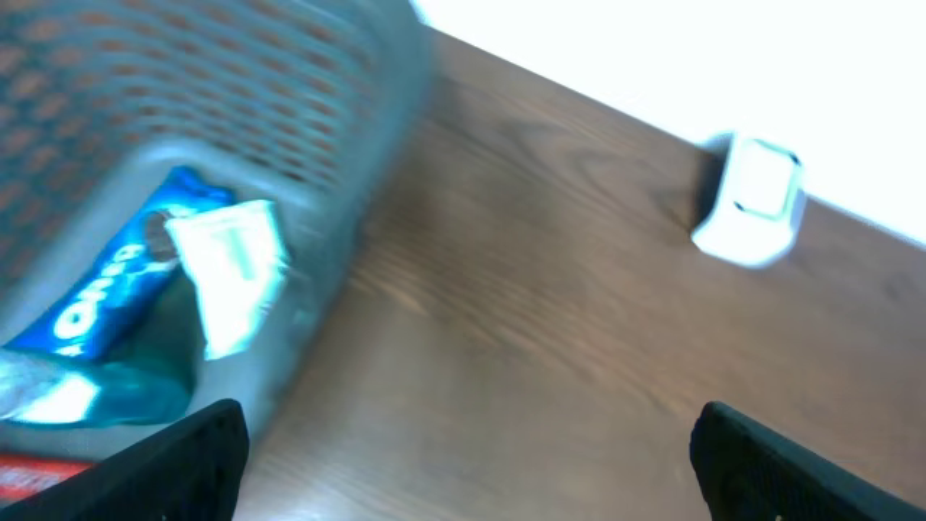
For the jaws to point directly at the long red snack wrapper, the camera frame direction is down.
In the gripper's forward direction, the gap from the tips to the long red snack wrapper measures 17 centimetres.
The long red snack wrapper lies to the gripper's left.
